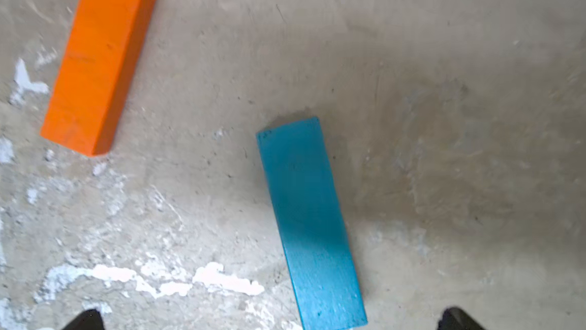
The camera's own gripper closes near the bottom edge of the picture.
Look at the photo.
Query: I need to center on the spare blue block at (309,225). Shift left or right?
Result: right
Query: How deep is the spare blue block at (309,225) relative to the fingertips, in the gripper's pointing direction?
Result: 2.3 in
